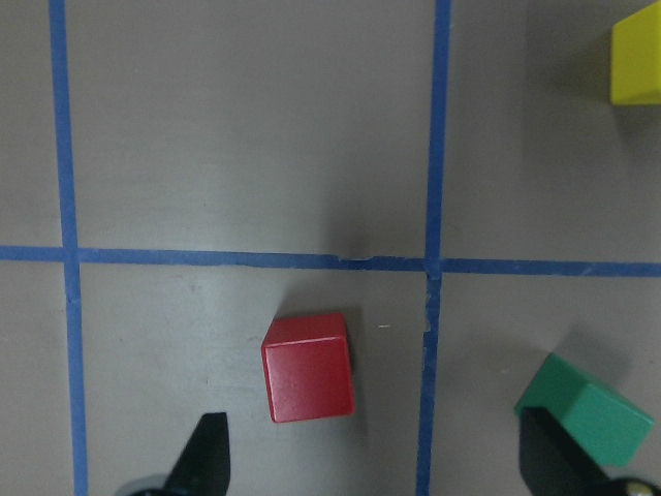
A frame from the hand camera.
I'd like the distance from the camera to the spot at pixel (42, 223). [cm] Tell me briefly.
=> The depth of the spot at pixel (42, 223) is 30.9 cm.
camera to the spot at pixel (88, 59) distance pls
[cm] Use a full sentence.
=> The distance between the lens and the spot at pixel (88, 59) is 29.5 cm.
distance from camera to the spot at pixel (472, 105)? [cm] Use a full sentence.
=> The camera sees the spot at pixel (472, 105) at a depth of 30.1 cm.
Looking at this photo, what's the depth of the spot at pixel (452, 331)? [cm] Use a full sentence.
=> The spot at pixel (452, 331) is at a depth of 32.3 cm.
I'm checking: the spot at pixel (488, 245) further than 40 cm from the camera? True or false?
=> false
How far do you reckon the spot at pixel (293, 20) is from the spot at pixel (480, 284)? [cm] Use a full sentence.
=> The Euclidean distance from the spot at pixel (293, 20) to the spot at pixel (480, 284) measures 20.6 cm.
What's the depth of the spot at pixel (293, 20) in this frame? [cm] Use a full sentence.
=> From the viewpoint of this photo, the spot at pixel (293, 20) is 29.3 cm away.
